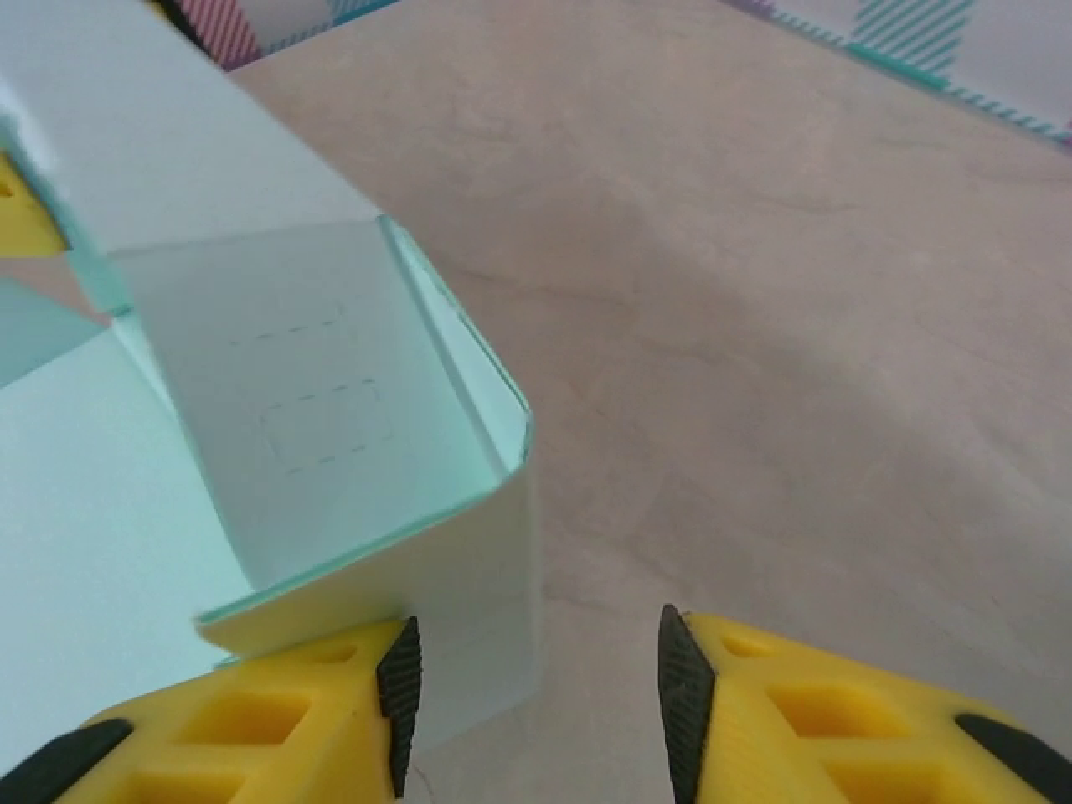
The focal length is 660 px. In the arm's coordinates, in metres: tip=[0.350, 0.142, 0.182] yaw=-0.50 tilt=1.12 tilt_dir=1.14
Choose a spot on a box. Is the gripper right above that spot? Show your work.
Box: at (320, 404)
Where the gripper would land: (603, 803)
Offset right in the image: about -0.026 m
Offset up in the image: about 0.025 m
Image right, in the arm's axes = (cos(yaw), sin(yaw)) = (cos(-0.50), sin(-0.50)) = (0.878, -0.479)
Image up, in the arm's axes = (-sin(yaw), cos(yaw)) = (0.479, 0.878)
Move = offset right * image right + offset up * image up = -0.026 * (0.878, -0.479) + 0.025 * (0.479, 0.878) = (-0.011, 0.034) m
Target = tip + move = (0.350, 0.142) + (-0.011, 0.034) = (0.339, 0.176) m
Length of the move = sqrt((-0.011)^2 + 0.034^2) = 0.036 m
Lined up (within 0.02 m)? 0.036 >= 0.02, so no
